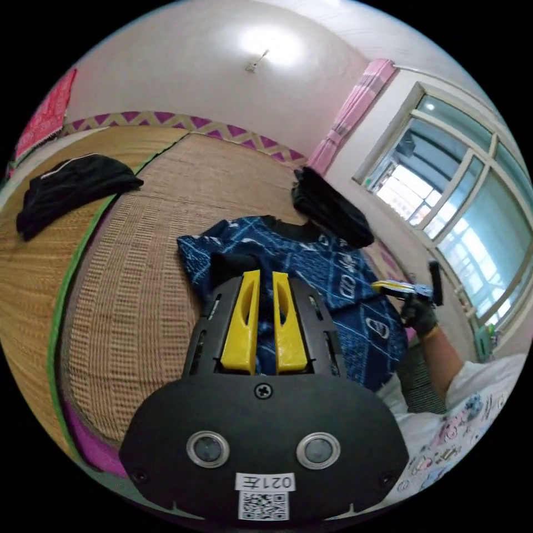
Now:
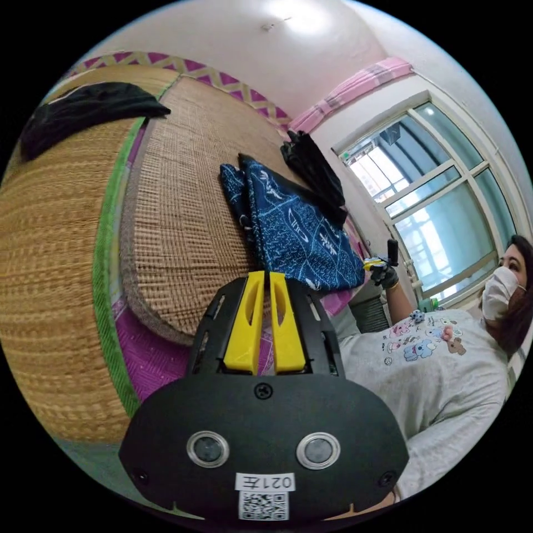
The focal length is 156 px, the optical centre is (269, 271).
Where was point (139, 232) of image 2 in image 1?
[76, 335]
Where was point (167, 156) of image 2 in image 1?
[121, 240]
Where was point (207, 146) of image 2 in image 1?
[178, 214]
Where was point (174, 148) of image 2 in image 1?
[133, 226]
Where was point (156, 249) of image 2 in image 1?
[86, 353]
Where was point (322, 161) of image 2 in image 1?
[333, 194]
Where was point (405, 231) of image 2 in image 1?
[448, 248]
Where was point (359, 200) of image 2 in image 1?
[393, 228]
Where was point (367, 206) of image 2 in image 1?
[403, 232]
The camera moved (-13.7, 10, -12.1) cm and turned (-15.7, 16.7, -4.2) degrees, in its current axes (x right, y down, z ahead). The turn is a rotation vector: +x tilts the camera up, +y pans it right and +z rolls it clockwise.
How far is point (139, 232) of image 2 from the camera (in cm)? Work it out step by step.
Match in image 1: (76, 335)
Lens distortion: too large to triangulate
Depth ≈ 15.6 cm
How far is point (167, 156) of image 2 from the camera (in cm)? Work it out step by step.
Match in image 1: (121, 240)
Lens distortion: too large to triangulate
Depth ≈ 23.0 cm
